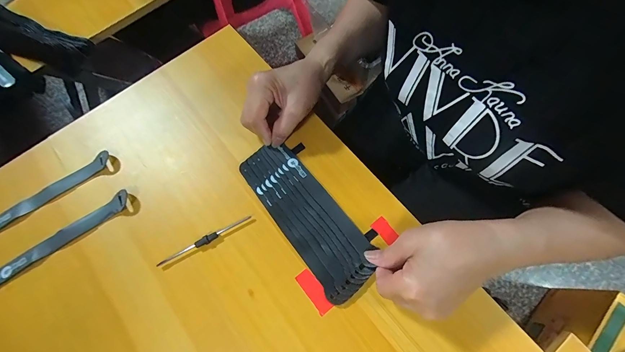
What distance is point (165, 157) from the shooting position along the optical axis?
0.374 metres

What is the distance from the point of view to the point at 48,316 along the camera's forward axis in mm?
330

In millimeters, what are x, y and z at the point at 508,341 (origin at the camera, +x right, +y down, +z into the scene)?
(201, 169, 295)

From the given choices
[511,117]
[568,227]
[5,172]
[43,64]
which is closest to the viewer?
[511,117]

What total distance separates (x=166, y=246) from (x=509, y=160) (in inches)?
15.27

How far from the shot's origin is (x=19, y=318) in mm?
322

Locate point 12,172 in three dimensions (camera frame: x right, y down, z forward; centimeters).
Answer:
(-40.0, -0.5, 38.3)

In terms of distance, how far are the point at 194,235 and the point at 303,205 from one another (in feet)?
0.491

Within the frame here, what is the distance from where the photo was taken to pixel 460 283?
246 mm

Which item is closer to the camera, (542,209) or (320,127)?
(542,209)

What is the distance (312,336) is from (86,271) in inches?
10.91

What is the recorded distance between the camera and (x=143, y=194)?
354mm

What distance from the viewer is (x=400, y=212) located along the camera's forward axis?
33.4 centimetres

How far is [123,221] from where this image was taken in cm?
34.4

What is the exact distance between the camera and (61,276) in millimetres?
336

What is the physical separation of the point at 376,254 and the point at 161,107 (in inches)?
13.69

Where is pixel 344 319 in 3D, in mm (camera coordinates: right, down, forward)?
(34, 151, 303)

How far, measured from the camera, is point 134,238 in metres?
0.347

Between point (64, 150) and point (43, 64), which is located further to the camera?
point (43, 64)

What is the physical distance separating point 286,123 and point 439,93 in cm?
16.6

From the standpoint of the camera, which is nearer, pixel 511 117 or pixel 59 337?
pixel 511 117

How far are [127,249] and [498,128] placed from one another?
42.0 cm

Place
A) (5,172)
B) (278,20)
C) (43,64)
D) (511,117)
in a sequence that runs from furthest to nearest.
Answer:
(278,20), (43,64), (5,172), (511,117)
